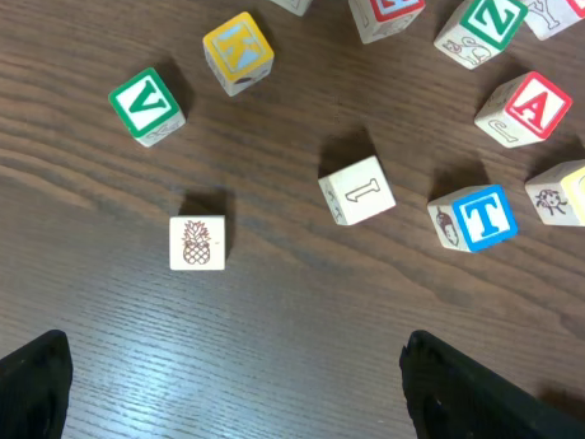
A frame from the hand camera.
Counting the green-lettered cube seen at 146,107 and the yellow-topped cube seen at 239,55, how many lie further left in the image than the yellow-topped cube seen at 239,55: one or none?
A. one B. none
A. one
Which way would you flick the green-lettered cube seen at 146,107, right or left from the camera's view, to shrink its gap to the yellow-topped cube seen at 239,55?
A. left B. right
B. right
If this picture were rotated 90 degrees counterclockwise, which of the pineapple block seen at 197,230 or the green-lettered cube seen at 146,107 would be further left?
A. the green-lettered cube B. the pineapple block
A. the green-lettered cube
